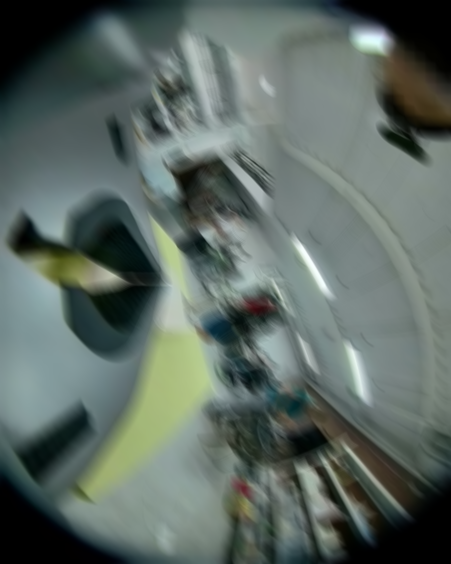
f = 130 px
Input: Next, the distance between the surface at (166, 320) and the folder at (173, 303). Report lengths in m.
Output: 0.083
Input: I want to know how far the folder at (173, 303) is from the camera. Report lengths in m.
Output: 0.394
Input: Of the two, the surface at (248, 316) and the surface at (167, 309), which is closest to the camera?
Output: surface at (167, 309)
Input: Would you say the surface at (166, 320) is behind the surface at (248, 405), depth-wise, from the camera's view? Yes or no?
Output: no
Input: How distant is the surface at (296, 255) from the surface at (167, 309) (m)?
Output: 3.665
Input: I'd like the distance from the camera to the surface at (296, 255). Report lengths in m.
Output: 3.319
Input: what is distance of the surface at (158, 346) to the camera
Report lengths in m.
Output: 0.327
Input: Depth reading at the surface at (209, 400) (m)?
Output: 1.695
